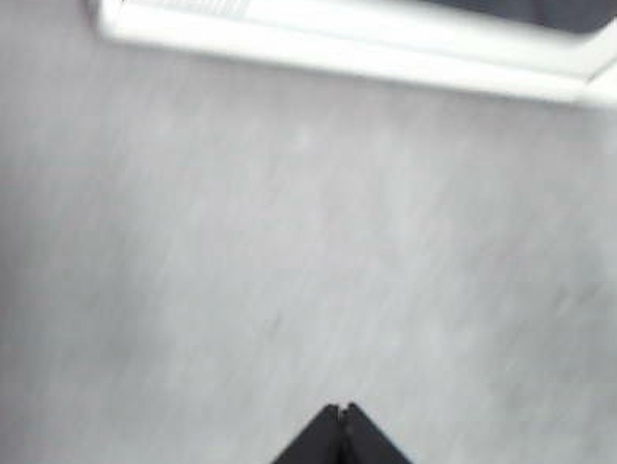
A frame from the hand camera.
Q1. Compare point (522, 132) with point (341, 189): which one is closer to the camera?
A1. point (341, 189)

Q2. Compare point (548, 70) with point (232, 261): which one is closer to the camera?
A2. point (232, 261)

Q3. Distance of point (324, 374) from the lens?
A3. 34.6 centimetres

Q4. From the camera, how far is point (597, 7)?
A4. 39.5 centimetres

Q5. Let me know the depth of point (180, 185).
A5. 35.5 centimetres

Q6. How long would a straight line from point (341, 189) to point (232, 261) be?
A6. 8.1 centimetres

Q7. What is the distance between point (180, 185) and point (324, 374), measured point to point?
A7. 11.6 centimetres

